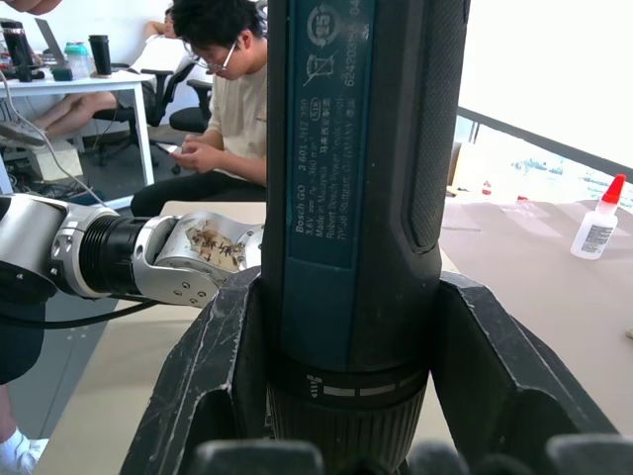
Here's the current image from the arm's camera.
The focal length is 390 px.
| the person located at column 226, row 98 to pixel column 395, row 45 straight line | 50 inches |
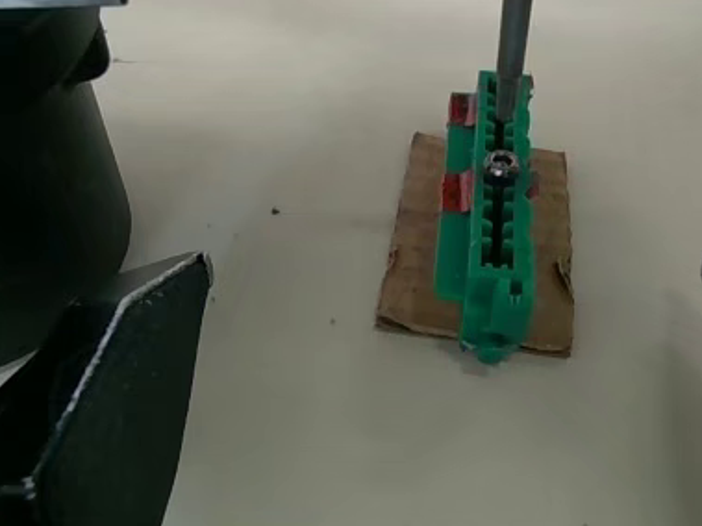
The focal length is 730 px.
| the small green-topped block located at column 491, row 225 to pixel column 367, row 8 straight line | 3 inches |
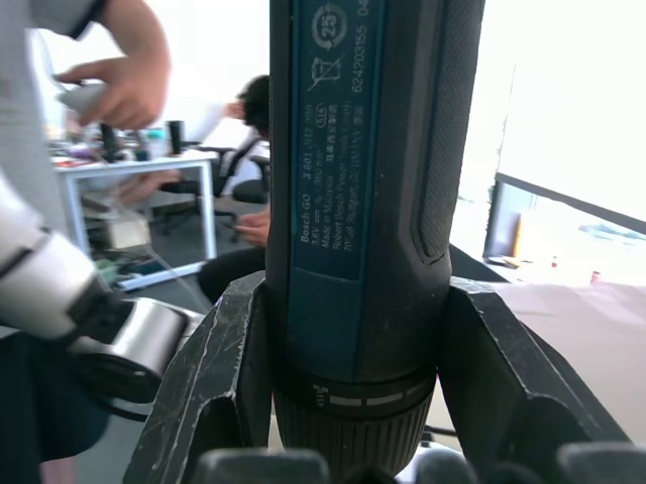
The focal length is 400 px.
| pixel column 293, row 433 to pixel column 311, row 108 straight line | 3 inches |
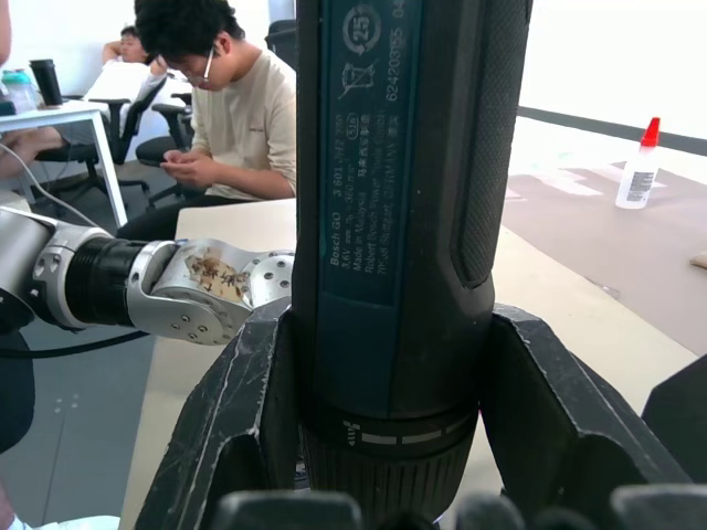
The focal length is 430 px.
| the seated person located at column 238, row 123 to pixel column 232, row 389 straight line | 48 inches |
